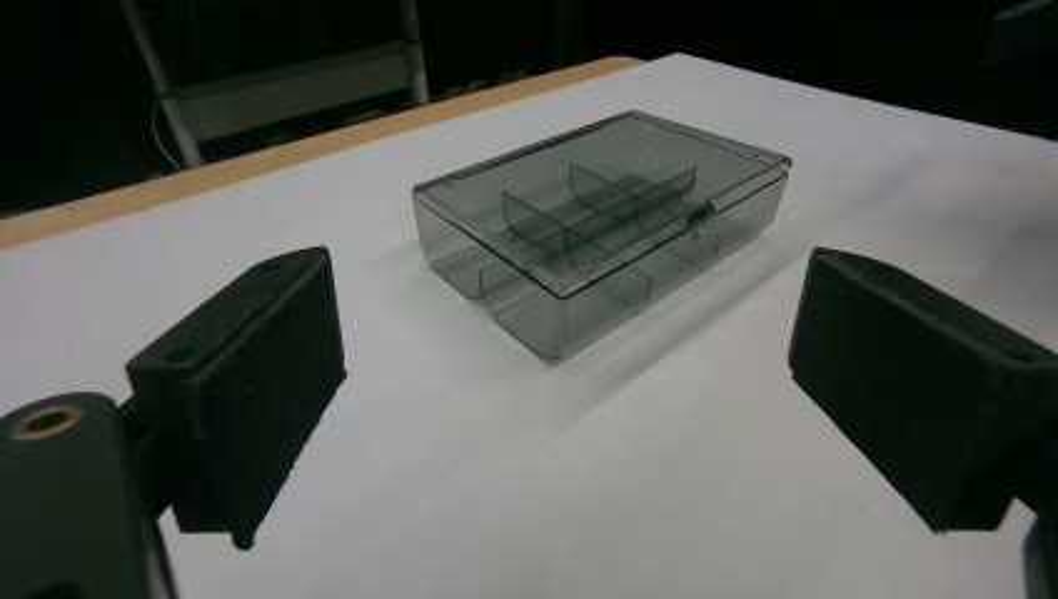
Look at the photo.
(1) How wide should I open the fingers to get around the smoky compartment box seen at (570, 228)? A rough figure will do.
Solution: Approximately 20cm.
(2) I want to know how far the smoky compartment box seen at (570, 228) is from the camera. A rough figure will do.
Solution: Approximately 30cm.
